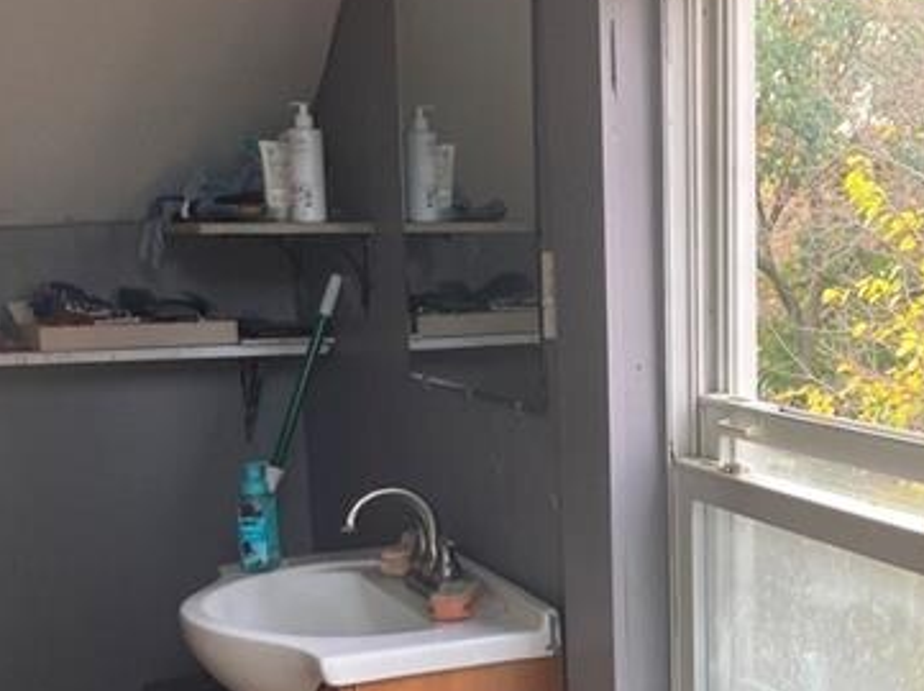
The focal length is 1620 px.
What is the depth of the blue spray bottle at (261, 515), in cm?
259.8
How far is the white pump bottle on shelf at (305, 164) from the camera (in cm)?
276.2
